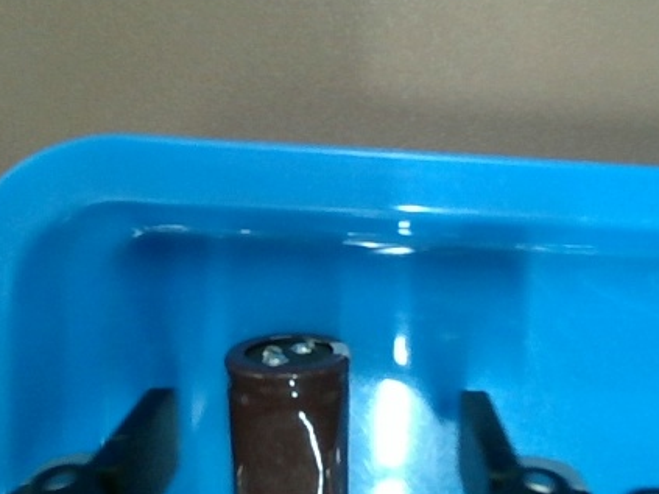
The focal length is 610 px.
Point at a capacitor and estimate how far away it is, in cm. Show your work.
Location: (288, 454)
Edge pixels: (232, 455), (346, 455)
Span in the image = 346 - 232 = 114 px
Actual span ≈ 2.7 cm
Distance = focal length · actual span / span in the image = 610 · 2.7 / 114 = 14.4 cm
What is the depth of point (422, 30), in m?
0.15
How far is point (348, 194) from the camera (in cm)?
12.2
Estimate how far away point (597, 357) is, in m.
0.16
